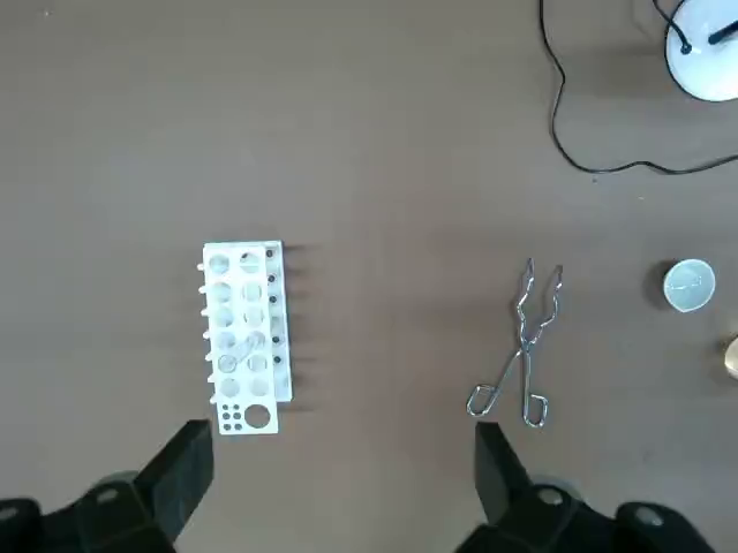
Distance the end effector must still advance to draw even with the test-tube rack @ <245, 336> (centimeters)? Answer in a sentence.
Moving straight along its axis, the tool tip reaches the level of the test-tube rack @ <245, 336> after 34.5 centimeters.
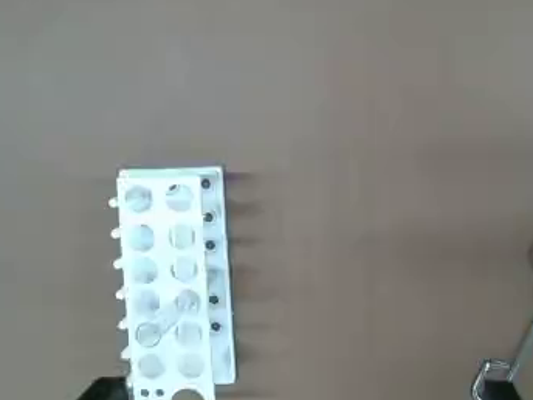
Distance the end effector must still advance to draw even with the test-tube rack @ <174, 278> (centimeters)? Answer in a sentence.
Moving straight along its axis, the tool tip reaches the level of the test-tube rack @ <174, 278> after 34.0 centimeters.
